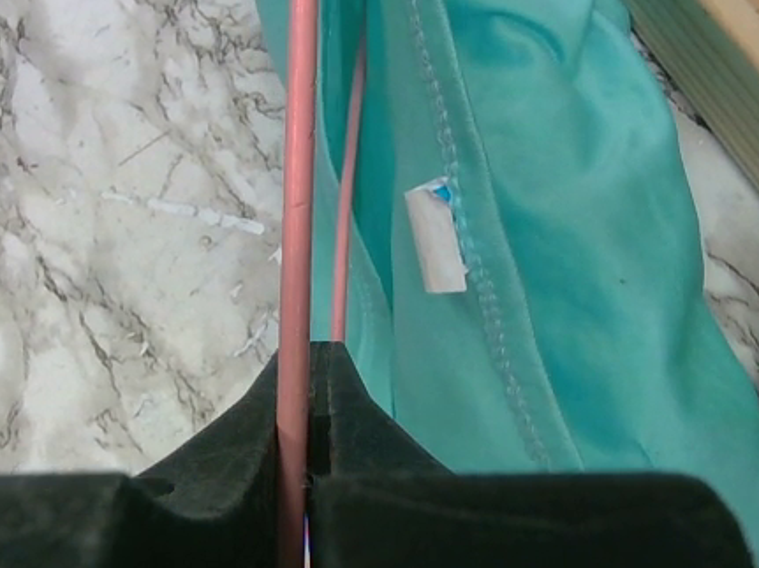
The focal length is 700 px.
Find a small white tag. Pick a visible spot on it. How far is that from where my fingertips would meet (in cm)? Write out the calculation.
Where the fingertips would meet: pixel (309, 352), depth ≈ 14.9 cm
Small white tag: pixel (430, 201), depth ≈ 16.6 cm
Ahead = object depth - fingertip depth = 16.6 - 14.9 = 1.7 cm
Right of the fingertips ≈ 2.8 cm
Down from the fingertips ≈ -3.4 cm
Total distance = sqrt(ahead^2 + right^2 + down^2) = sqrt(1.7^2 + 2.8^2 + (-3.4)^2) = 4.7 cm
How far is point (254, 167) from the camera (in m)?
0.343
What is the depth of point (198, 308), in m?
0.326
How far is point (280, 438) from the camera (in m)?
0.092
